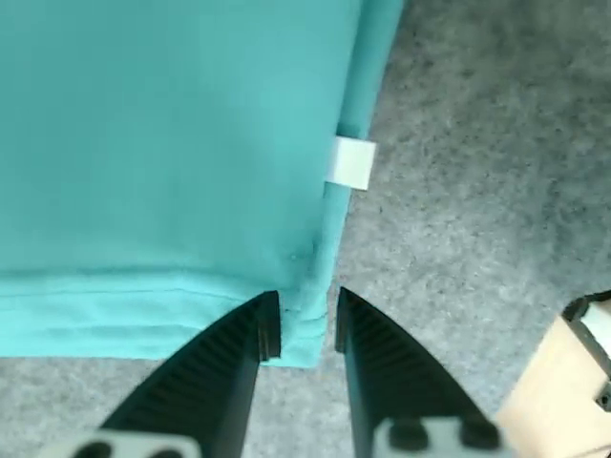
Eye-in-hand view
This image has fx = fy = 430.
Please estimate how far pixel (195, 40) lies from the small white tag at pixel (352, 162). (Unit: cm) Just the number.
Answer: 5.3
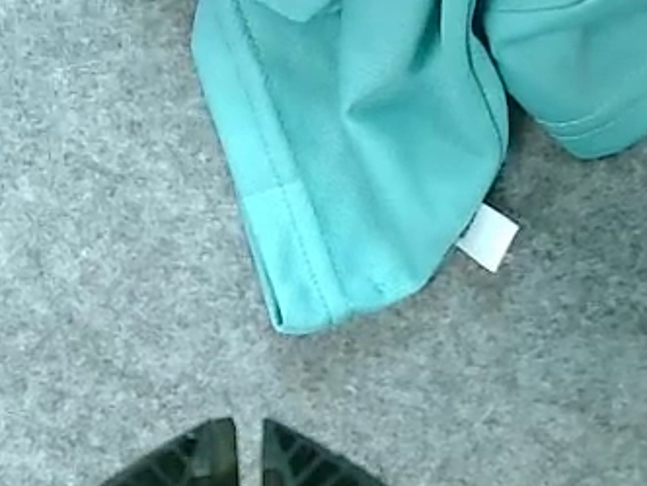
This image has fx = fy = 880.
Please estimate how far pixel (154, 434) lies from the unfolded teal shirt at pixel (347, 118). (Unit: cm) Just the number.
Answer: 10.8
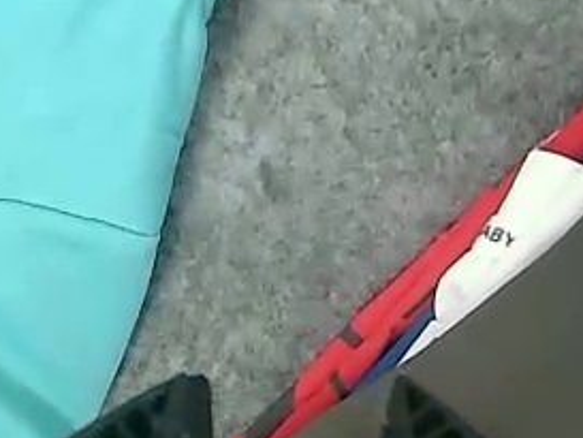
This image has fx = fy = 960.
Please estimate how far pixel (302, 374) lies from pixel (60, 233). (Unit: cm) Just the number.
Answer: 7.4
